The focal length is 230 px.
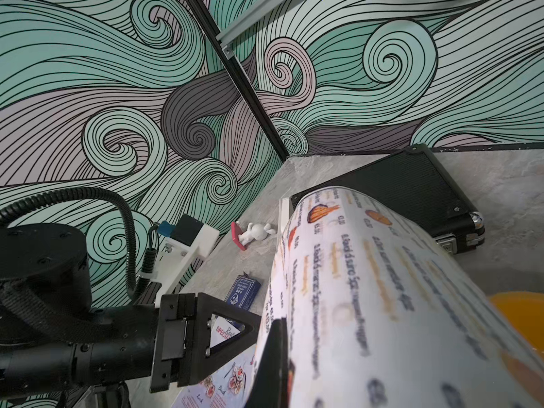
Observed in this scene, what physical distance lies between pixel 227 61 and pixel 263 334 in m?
0.79

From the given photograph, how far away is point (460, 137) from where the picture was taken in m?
0.46

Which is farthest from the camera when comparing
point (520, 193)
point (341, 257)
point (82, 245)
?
point (520, 193)

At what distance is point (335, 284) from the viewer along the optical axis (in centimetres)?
8.3

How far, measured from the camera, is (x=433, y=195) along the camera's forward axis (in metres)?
0.34

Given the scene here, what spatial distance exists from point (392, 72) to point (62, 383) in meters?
0.63

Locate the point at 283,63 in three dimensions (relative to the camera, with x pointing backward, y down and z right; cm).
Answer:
(-62.4, -35.9, 3.2)

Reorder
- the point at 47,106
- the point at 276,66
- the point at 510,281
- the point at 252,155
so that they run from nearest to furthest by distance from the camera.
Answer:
the point at 510,281, the point at 47,106, the point at 276,66, the point at 252,155

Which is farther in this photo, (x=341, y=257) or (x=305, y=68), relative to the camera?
(x=305, y=68)

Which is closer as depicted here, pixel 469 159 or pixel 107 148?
pixel 469 159

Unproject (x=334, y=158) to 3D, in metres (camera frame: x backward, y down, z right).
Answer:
(-0.652, -0.122, 0.183)

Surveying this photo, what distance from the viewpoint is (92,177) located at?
0.55 m

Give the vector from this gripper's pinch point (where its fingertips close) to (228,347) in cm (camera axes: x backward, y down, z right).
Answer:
(-12.4, 7.7, -4.6)

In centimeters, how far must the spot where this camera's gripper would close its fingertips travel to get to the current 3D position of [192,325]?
14.2

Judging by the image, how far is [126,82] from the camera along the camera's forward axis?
1.886 ft

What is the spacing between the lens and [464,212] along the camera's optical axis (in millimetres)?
302

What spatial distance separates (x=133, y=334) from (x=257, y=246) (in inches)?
14.70

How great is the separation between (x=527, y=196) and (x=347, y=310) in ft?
1.49

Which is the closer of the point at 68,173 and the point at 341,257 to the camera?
the point at 341,257

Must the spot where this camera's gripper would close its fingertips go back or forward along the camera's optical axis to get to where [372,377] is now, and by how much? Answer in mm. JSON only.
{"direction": "back", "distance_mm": 40}

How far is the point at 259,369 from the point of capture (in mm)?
70

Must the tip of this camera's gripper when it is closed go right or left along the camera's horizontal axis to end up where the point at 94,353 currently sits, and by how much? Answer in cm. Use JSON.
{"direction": "left", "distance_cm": 14.4}

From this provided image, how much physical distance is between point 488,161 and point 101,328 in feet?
1.96

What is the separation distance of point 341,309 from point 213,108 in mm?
750

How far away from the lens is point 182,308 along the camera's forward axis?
0.21 m

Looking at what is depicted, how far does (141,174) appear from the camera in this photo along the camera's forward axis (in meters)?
0.62

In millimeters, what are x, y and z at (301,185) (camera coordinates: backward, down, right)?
(-643, -49, 85)
